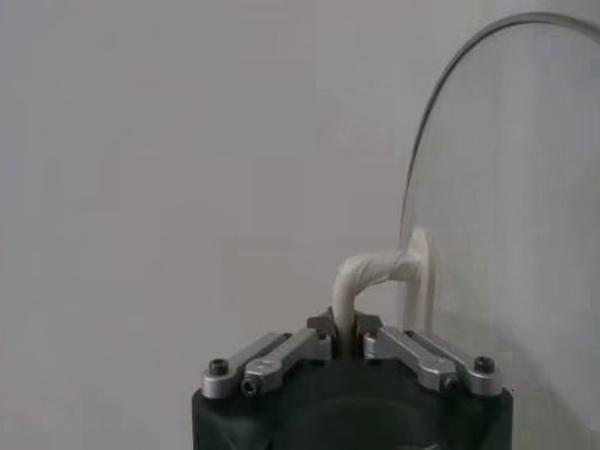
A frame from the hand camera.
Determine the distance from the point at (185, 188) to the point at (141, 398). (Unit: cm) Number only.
23.6
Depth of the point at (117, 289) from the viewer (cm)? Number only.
45.2
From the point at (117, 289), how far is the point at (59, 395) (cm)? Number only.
14.2
